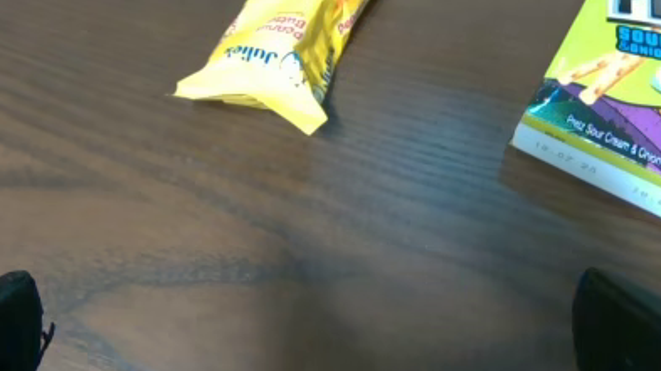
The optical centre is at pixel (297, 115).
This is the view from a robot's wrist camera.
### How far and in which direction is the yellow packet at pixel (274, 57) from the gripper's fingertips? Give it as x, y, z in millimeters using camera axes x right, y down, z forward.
(-9, -57, 119)

